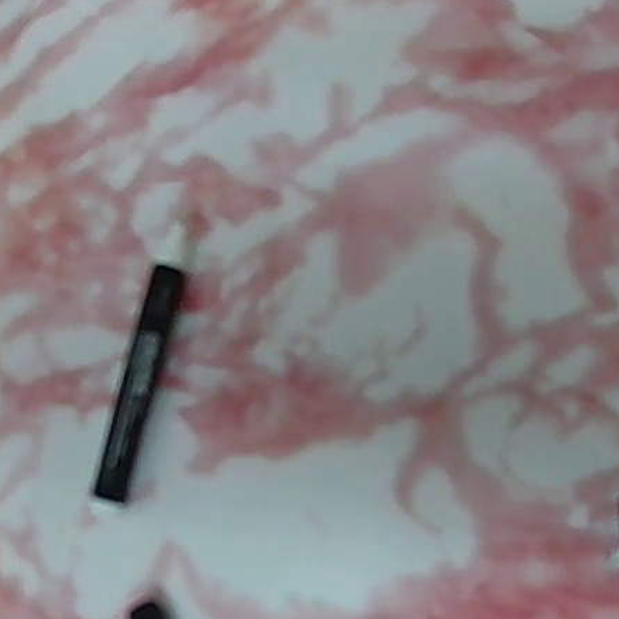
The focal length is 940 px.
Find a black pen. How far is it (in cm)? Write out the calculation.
Location: (146, 358)
Edge pixels: (107, 501), (183, 219)
Span in pixels = √((183 − 107)² + (501 − 219)²) = 292 px
Real span ≈ 13.0 cm
Distance = focal length × real span / span in pixels = 940 × 13.0 / 292 = 41.8 cm
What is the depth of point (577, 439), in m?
0.288
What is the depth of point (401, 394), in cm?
33.1
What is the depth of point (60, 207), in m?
0.480
